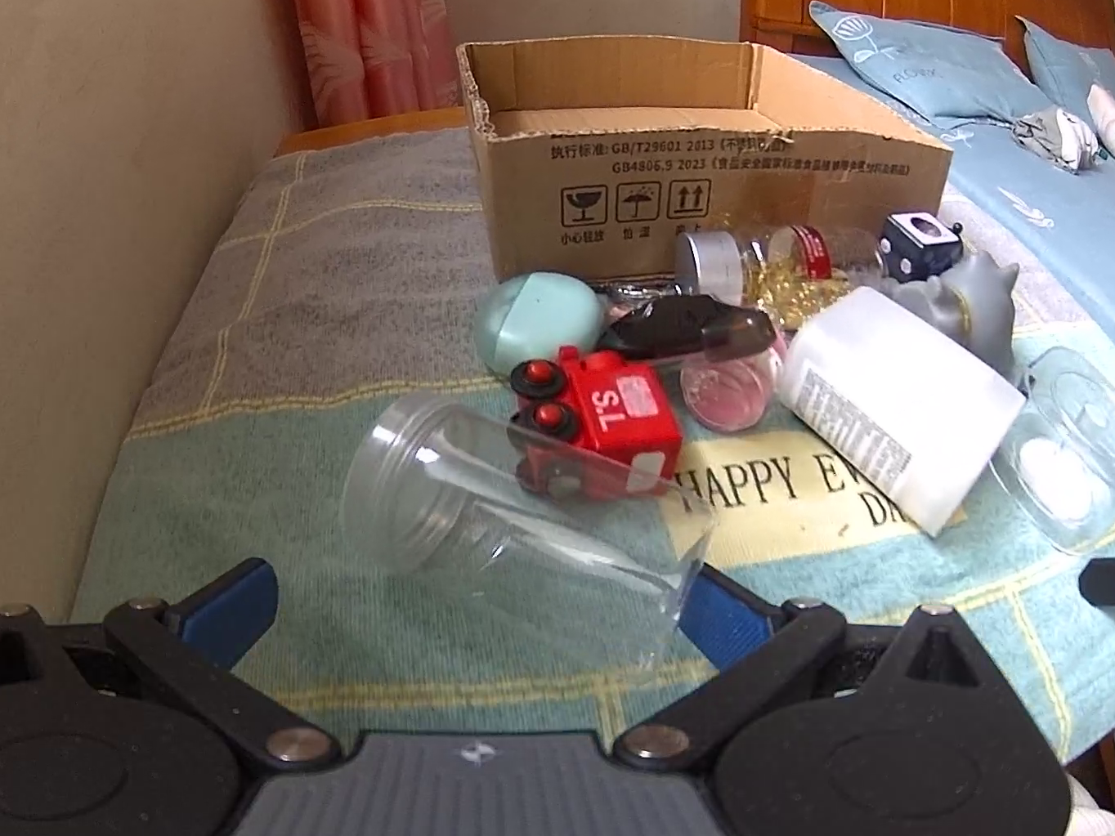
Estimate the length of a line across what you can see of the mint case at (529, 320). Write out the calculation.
Physical size ≈ 5.6 cm
Endpoints: (474, 340), (601, 296)
Size in pixels = √((601 − 474)² + (340 − 296)²) = 134 px
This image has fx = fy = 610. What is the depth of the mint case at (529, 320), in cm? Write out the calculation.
Depth = focal length × physical size / size in pixels = 610 × 5.6 / 134 = 25.5 cm
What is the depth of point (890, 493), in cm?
17.4
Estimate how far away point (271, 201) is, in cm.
38.2
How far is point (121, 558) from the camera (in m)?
0.20
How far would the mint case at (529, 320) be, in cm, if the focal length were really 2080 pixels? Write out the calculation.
Depth = focal length × physical size / size in pixels = 2080 × 5.6 / 134 = 86.9 cm
